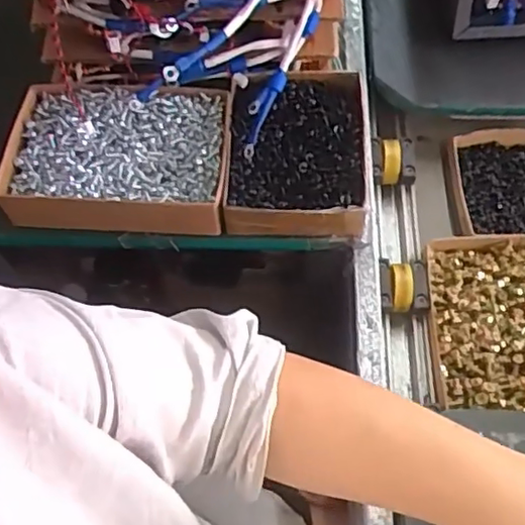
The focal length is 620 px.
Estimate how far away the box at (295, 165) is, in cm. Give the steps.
Opposite edges: (302, 72), (303, 237)
Actual size ~ 16.3 cm
Apparent size = sqrt((303 - 302)**2 + (237 - 72)**2) = 165 px
Distance from the camera = focal length * actual size / apparent size = 620 * 16.3 / 165 = 61.2 cm
